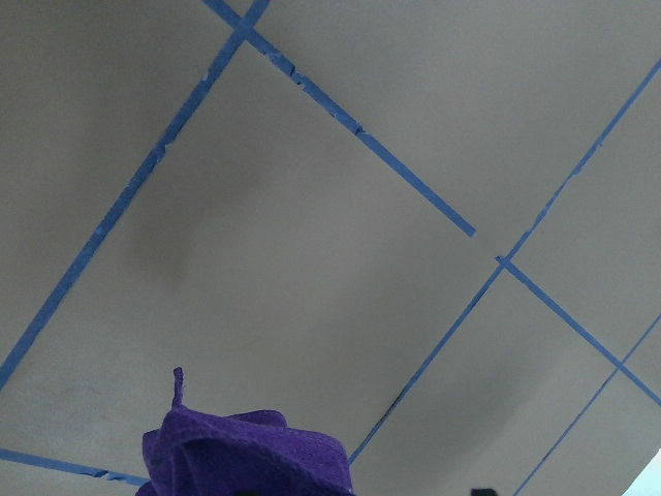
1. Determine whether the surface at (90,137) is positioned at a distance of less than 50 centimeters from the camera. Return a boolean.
true
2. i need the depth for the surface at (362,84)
Depth: 40.9 centimeters.
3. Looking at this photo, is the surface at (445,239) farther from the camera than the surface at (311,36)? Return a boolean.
true
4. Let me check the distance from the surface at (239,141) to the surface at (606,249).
Best guess: 53.3 centimeters.
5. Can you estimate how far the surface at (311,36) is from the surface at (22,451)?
Estimated: 42.1 centimeters.
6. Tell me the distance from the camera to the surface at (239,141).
That's 38.3 centimeters.
